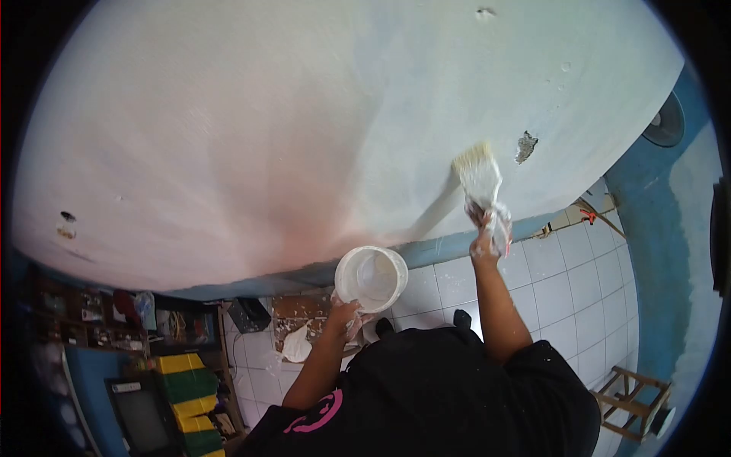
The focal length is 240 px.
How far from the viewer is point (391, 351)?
48.23 inches

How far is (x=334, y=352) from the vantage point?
413 mm

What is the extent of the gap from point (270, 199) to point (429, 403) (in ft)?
5.283

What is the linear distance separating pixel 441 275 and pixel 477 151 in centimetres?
108.3

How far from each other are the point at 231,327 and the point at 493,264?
1.981m

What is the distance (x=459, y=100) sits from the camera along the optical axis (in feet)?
0.771

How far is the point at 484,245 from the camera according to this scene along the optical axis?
33.9 centimetres

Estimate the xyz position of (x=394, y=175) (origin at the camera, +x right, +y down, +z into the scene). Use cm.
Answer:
(4.0, -10.5, 38.7)

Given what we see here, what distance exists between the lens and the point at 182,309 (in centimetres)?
121.5

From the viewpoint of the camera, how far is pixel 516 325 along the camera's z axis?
0.335 m

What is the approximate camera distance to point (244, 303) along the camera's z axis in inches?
54.05

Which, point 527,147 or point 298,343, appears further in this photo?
point 298,343

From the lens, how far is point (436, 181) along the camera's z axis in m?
0.426

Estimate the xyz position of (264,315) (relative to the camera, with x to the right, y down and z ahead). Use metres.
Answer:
(-0.740, 0.540, 1.441)

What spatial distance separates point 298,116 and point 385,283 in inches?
19.99

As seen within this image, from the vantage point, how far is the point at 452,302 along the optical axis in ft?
4.102

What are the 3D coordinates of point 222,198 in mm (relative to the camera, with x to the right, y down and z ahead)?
(-245, -64, 327)

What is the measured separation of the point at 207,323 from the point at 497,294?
75.06 inches

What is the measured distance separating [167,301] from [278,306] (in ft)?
3.384
